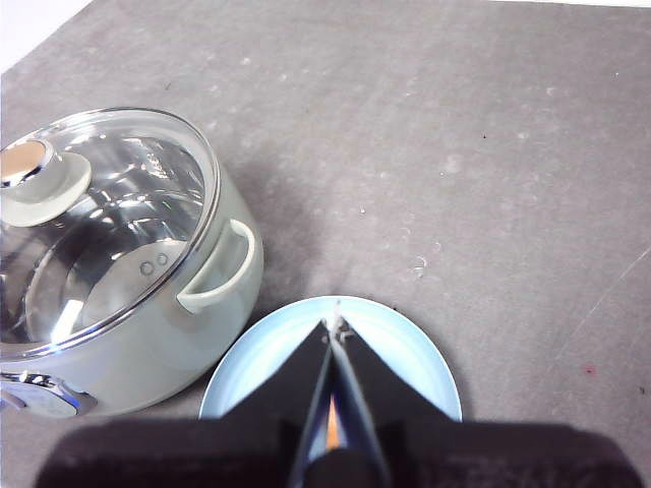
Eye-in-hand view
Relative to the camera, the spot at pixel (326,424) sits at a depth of 115 mm.
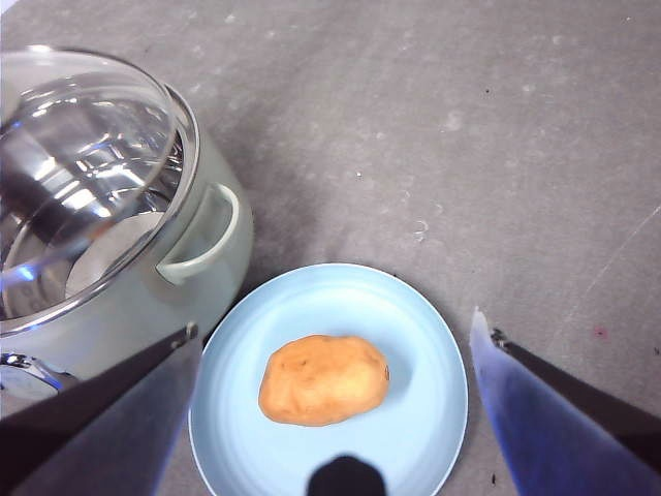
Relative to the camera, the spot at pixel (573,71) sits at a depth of 482 mm.
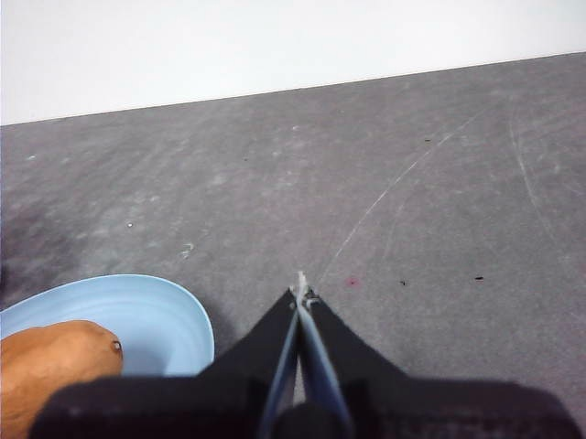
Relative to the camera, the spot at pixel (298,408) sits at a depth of 75 mm.
